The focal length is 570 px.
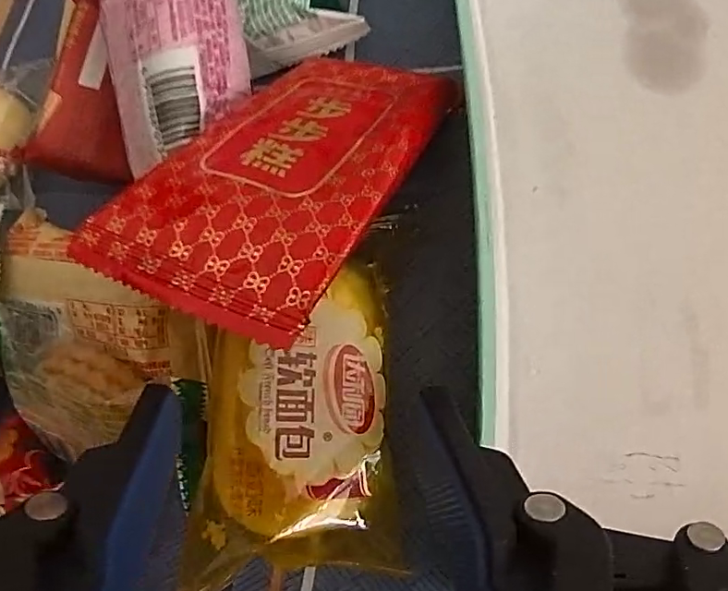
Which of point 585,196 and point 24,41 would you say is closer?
point 585,196

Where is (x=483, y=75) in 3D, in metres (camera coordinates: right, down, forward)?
(0.040, -0.070, 0.172)

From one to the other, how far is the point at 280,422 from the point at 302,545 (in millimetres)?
33

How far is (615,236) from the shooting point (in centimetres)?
15.4

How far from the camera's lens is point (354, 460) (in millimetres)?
126

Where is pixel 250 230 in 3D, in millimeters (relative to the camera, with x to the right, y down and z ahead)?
(-23, -13, 116)

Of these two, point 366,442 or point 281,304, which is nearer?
point 281,304

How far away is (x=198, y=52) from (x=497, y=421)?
0.135m

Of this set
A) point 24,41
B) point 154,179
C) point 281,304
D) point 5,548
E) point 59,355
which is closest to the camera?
point 5,548

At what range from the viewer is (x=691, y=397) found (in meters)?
0.141

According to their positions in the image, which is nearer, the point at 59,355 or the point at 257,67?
the point at 59,355

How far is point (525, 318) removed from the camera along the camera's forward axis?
6.21 inches

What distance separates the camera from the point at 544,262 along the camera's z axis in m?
0.159

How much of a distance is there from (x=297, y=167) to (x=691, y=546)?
0.114 m

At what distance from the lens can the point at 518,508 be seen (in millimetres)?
82

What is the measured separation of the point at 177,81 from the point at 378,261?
0.080m

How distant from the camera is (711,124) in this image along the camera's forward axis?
0.495 feet

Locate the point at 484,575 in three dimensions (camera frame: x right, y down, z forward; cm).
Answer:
(1.8, 4.0, 7.3)

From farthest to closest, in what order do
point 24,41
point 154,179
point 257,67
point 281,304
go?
1. point 24,41
2. point 257,67
3. point 154,179
4. point 281,304

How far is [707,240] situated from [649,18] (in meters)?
0.079

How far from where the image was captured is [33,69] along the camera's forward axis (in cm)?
20.6

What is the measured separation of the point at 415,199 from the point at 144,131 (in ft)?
0.280

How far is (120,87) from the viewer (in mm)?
157
